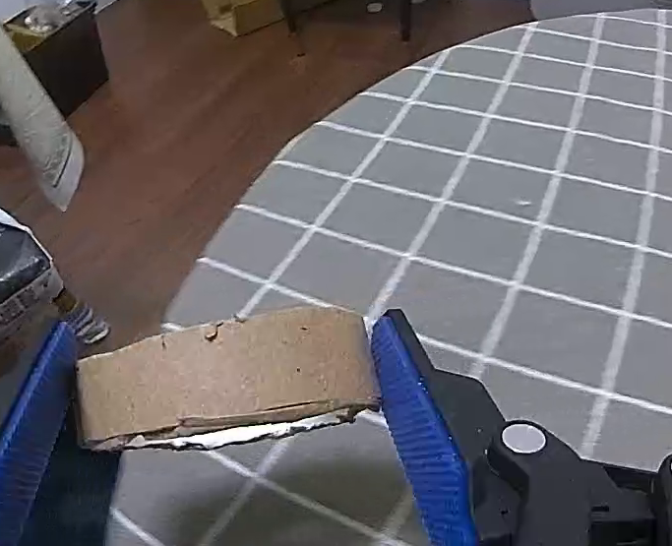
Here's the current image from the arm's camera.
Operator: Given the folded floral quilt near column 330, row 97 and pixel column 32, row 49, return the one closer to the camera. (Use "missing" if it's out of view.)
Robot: missing
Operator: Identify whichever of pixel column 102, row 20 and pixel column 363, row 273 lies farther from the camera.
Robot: pixel column 102, row 20
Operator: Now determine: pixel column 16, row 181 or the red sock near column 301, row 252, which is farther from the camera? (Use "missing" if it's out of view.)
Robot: missing
